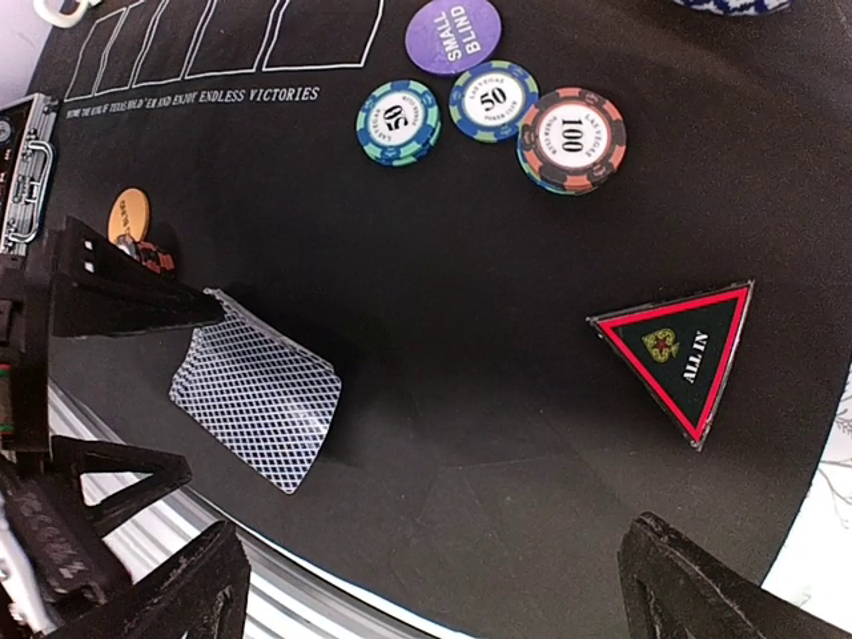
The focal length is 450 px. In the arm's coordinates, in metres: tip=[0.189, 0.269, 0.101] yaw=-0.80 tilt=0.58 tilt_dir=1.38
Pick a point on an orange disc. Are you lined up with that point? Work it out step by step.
Orange disc: at (131, 209)
Where the gripper would land: (510, 447)
Gap right in the image ~ -0.249 m
Gap up in the image ~ 0.135 m
Image right, in the arm's axes = (cos(yaw), sin(yaw)) = (cos(-0.80), sin(-0.80)) = (0.697, -0.717)
Image up, in the arm's axes = (-sin(yaw), cos(yaw)) = (0.717, 0.697)
Move = gap right * image right + gap up * image up = -0.249 * (0.697, -0.717) + 0.135 * (0.717, 0.697) = (-0.077, 0.273) m
New position = tip + move = (0.189, 0.269) + (-0.077, 0.273) = (0.112, 0.542) m
Length of the move = sqrt((-0.077)**2 + 0.273**2) = 0.284 m
Lined up (within 0.02 m)? 0.284 >= 0.02, so no
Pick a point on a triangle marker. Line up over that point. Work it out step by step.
Triangle marker: at (679, 345)
Where the gripper would land: (510, 447)
Gap right in the image ~ 0.067 m
Gap up in the image ~ 0.041 m
Image right, in the arm's axes = (cos(yaw), sin(yaw)) = (cos(-0.80), sin(-0.80)) = (0.697, -0.717)
Image up, in the arm's axes = (-sin(yaw), cos(yaw)) = (0.717, 0.697)
Move = gap right * image right + gap up * image up = 0.067 * (0.697, -0.717) + 0.041 * (0.717, 0.697) = (0.076, -0.019) m
New position = tip + move = (0.189, 0.269) + (0.076, -0.019) = (0.265, 0.250) m
Length of the move = sqrt(0.076**2 + (-0.019)**2) = 0.078 m
Lined up to begin with (within 0.02 m)? 0.078 >= 0.02, so no
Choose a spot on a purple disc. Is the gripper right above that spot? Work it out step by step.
Purple disc: at (454, 33)
Where the gripper would land: (510, 447)
Gap right in the image ~ -0.016 m
Gap up in the image ~ 0.187 m
Image right, in the arm's axes = (cos(yaw), sin(yaw)) = (cos(-0.80), sin(-0.80)) = (0.697, -0.717)
Image up, in the arm's axes = (-sin(yaw), cos(yaw)) = (0.717, 0.697)
Move = gap right * image right + gap up * image up = -0.016 * (0.697, -0.717) + 0.187 * (0.717, 0.697) = (0.123, 0.142) m
New position = tip + move = (0.189, 0.269) + (0.123, 0.142) = (0.312, 0.411) m
Length of the move = sqrt(0.123**2 + 0.142**2) = 0.188 m
Lined up (within 0.02 m)? 0.188 >= 0.02, so no
